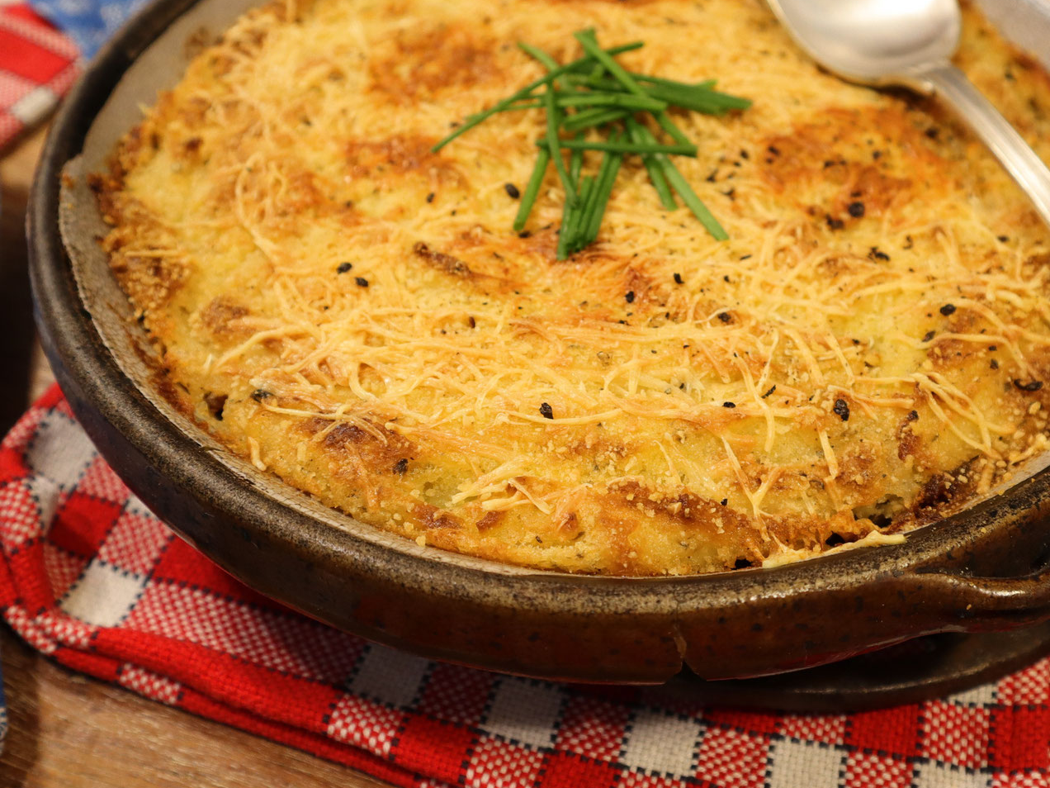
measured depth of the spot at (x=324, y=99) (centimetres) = 46
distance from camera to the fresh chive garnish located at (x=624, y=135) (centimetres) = 45
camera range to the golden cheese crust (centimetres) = 40
